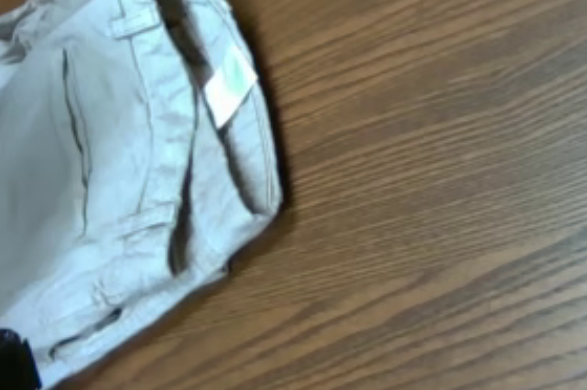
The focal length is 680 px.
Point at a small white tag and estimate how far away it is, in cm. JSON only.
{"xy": [233, 80], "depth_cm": 44.5}
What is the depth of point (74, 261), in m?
0.479
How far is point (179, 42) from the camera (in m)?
0.479
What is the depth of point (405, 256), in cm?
36.2
